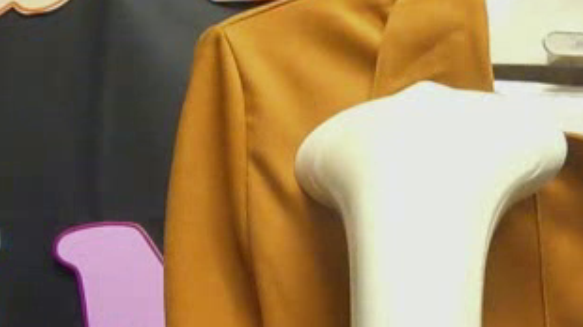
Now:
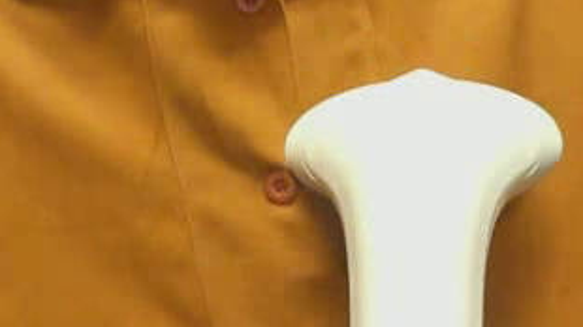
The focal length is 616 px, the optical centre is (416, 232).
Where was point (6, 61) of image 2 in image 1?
hidden
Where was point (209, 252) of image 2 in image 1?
out of view
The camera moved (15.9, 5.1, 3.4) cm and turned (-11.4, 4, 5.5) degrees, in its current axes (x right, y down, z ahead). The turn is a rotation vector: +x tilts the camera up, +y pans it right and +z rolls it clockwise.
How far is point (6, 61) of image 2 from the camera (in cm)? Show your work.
Match in image 1: hidden, so can't triangulate
Depth by eye ≈ 23.7 cm
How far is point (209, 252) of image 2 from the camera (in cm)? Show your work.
Match in image 1: out of view, so can't triangulate
Depth by eye ≈ 26.3 cm
